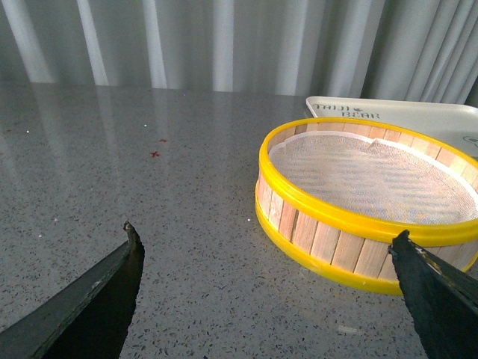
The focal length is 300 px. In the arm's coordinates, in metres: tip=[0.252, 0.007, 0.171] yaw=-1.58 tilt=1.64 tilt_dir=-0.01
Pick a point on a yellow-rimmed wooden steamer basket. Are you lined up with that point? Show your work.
Yellow-rimmed wooden steamer basket: pixel (342, 243)
Going straight down, the gripper lands: below the picture
Gap right in the picture ~ 0.071 m
Gap up in the picture ~ 0.098 m
Picture right, in the arm's axes = (cos(yaw), sin(yaw)) = (cos(-1.58), sin(-1.58)) = (-0.009, -1.000)
Picture up, in the arm's axes = (-sin(yaw), cos(yaw)) = (1.000, -0.009)
Move = gap right * picture right + gap up * picture up = 0.071 * (-0.009, -1.000) + 0.098 * (1.000, -0.009) = (0.097, -0.072) m
New position = tip + move = (0.252, 0.007) + (0.097, -0.072) = (0.349, -0.065) m
Length of the move = sqrt(0.097**2 + (-0.072)**2) = 0.121 m
Lined up (within 0.02 m)? 0.121 >= 0.02, so no
